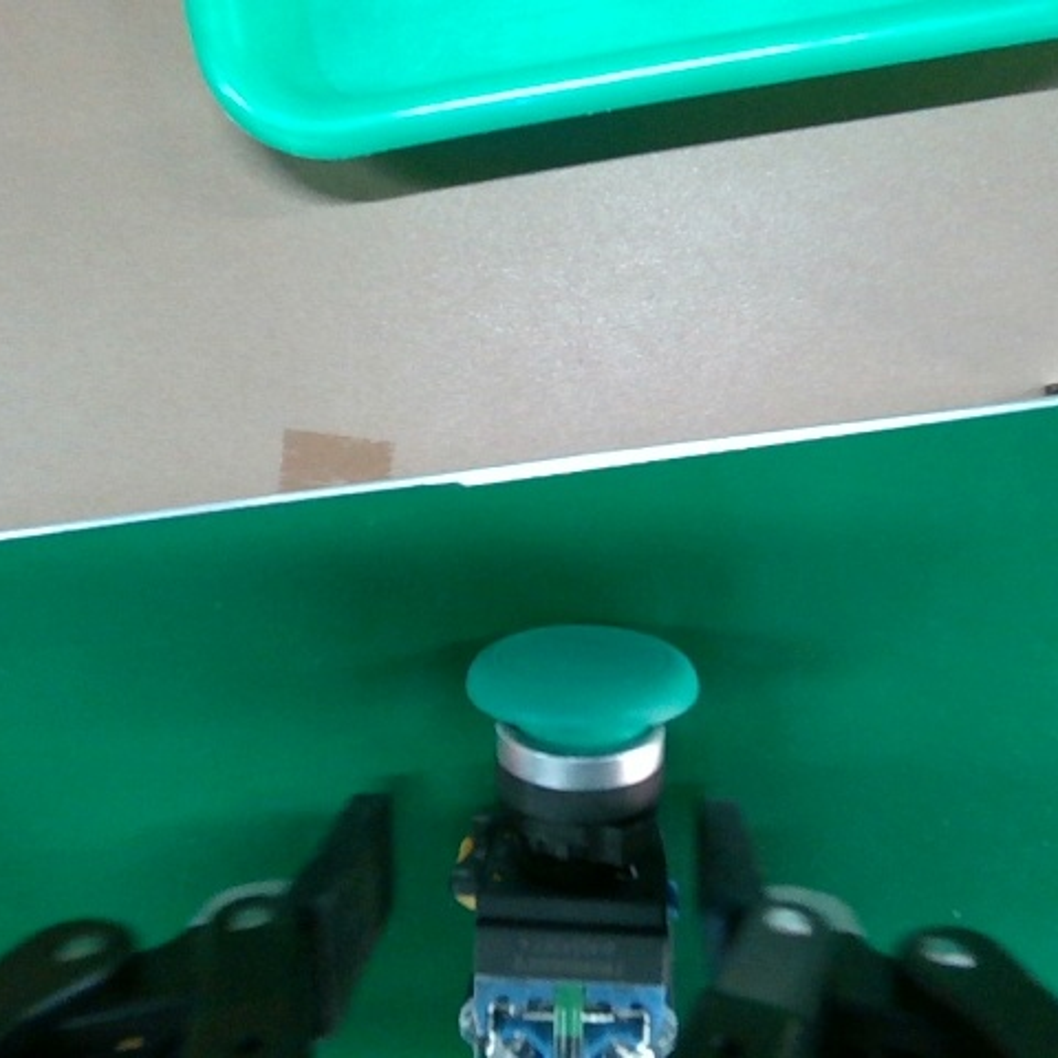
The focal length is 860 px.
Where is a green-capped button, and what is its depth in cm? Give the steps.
Location: (583, 688)
Edges: (468, 691), (697, 691)
Size in the image = 697 - 468 = 229 px
Actual size ≈ 3.7 cm
Depth = focal length × actual size / size in the image = 860 × 3.7 / 229 = 13.9 cm
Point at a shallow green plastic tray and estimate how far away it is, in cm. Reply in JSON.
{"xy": [327, 78], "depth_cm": 21.1}
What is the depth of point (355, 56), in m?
0.212
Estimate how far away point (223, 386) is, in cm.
22.4
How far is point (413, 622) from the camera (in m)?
0.158
